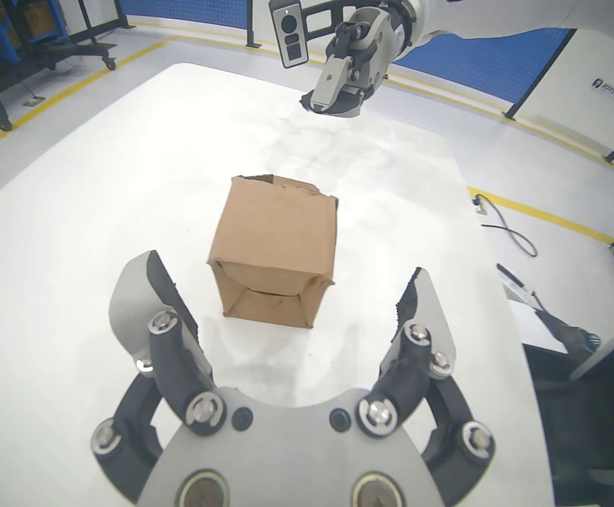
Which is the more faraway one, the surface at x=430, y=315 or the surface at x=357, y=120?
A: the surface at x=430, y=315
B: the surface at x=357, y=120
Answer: B
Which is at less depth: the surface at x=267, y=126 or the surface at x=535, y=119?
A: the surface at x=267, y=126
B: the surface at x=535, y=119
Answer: A
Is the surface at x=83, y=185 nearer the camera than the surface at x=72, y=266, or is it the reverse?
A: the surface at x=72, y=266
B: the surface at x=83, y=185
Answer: A
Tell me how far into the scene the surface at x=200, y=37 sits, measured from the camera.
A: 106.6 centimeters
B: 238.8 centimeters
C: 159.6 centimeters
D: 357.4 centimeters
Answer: B
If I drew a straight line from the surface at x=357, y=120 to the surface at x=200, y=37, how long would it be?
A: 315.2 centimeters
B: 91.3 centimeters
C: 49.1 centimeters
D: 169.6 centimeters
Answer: A
